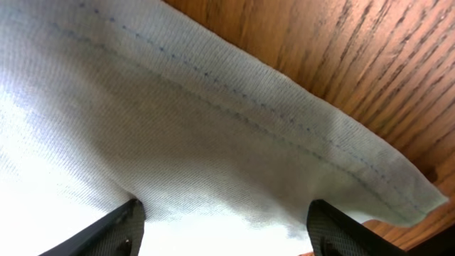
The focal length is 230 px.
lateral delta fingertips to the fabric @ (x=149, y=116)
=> Left 2.1 centimeters.
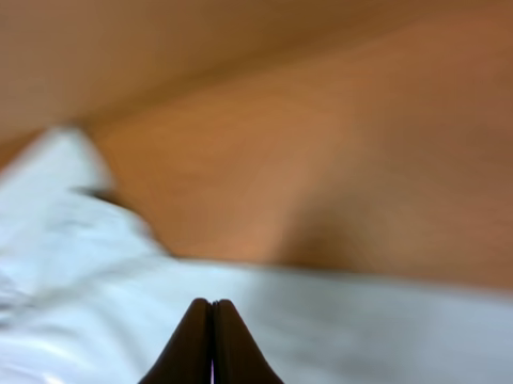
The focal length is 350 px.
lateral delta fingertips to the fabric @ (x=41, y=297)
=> Left 15.0 centimeters.
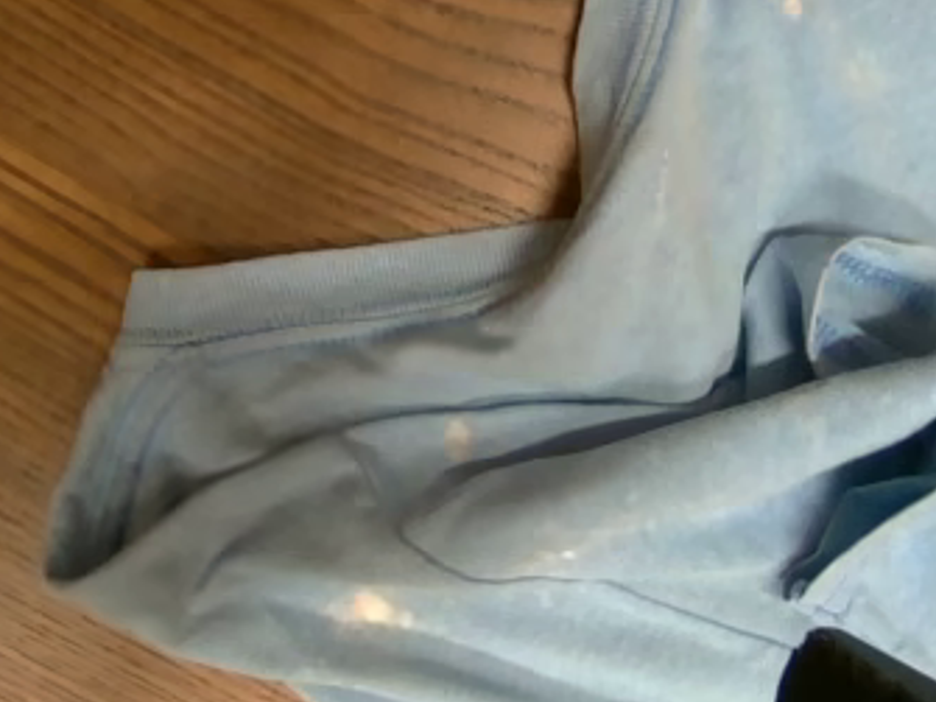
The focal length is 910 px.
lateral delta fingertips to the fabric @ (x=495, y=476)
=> Right 3.4 centimeters.
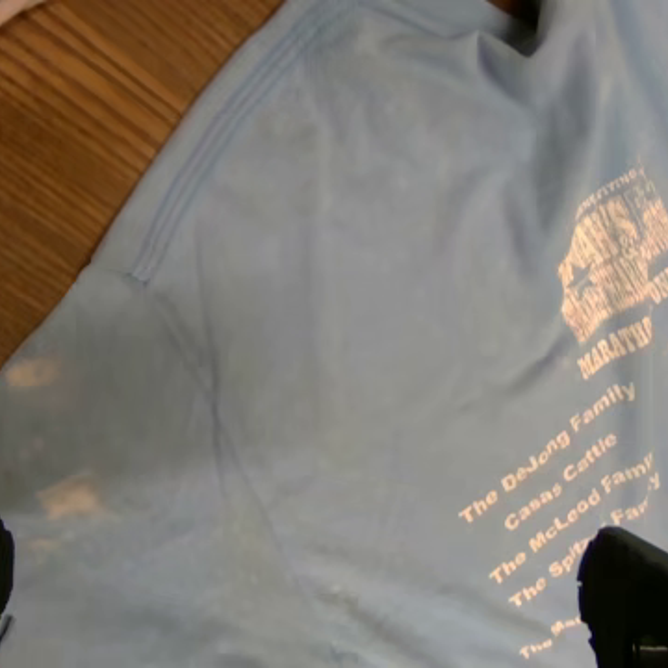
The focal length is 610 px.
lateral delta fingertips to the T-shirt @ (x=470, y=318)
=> Right 7.8 centimeters.
